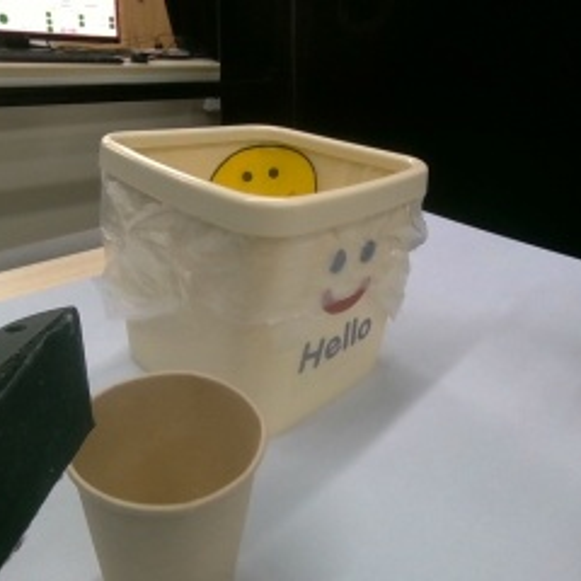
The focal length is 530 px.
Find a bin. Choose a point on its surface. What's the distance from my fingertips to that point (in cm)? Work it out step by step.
Where the fingertips would meet: at (333, 325), depth ≈ 11.4 cm
Bin: at (255, 279), depth ≈ 25.0 cm
Ahead = object depth - fingertip depth = 25.0 - 11.4 = 13.6 cm
Right of the fingertips ≈ -2.5 cm
Down from the fingertips ≈ -1.3 cm
Total distance = √(ahead² + right² + down²) = √(13.6² + (-2.5)² + (-1.3)²) = 13.9 cm
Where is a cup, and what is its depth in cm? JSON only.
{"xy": [160, 470], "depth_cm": 23.7}
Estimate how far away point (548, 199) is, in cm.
111.4
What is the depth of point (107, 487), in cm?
22.1
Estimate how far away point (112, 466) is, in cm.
22.2
